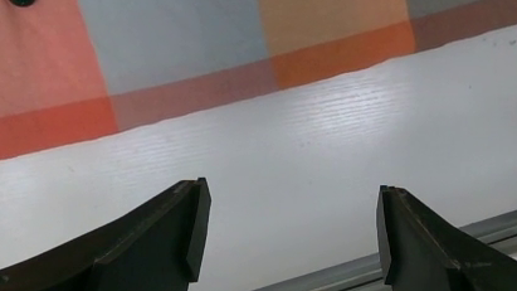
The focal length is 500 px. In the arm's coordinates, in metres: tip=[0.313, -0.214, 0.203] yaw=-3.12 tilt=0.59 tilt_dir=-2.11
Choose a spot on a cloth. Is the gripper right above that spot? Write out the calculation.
Cloth: pixel (160, 19)
Where the gripper would land: (204, 60)
Gap right in the image ≈ -0.024 m
Gap up in the image ≈ 0.027 m
Image right, in the arm's axes = (cos(yaw), sin(yaw)) = (cos(-3.12), sin(-3.12)) = (-1.000, -0.022)
Image up, in the arm's axes = (-sin(yaw), cos(yaw)) = (0.022, -1.000)
Move = gap right × image right + gap up × image up = -0.024 × (-1.000, -0.022) + 0.027 × (0.022, -1.000) = (0.025, -0.026) m
Goal = tip + move = (0.313, -0.214) + (0.025, -0.026) = (0.338, -0.240) m
Length of the move = √(0.025² + (-0.026)²) = 0.036 m
Lined up (within 0.02 m)? 0.036 ≥ 0.02, so no
